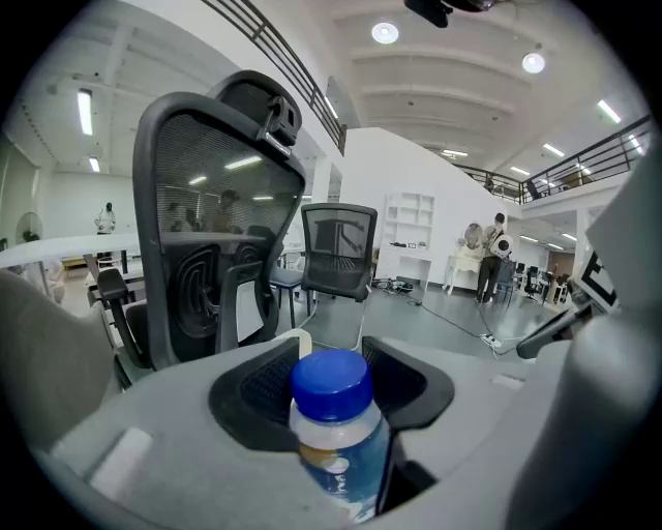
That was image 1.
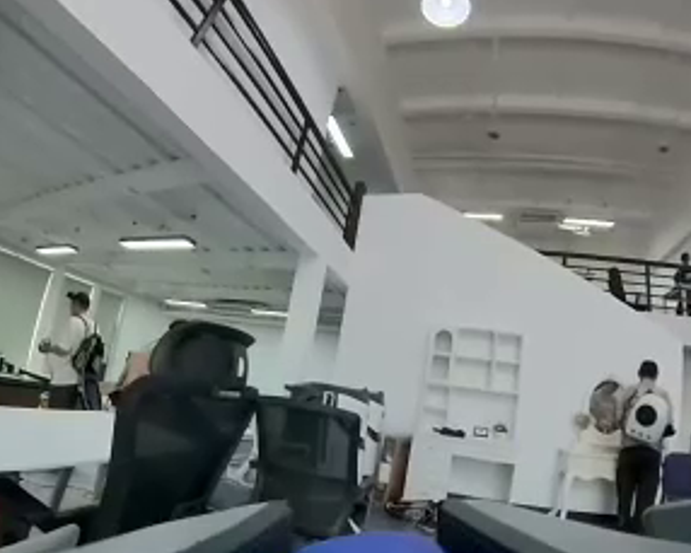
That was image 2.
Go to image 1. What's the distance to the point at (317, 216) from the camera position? about 0.96m
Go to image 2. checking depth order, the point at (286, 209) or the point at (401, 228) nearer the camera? the point at (286, 209)
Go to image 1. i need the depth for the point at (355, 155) about 3.38m
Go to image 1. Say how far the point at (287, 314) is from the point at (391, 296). about 1.60m
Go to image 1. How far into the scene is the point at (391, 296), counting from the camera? about 2.29m
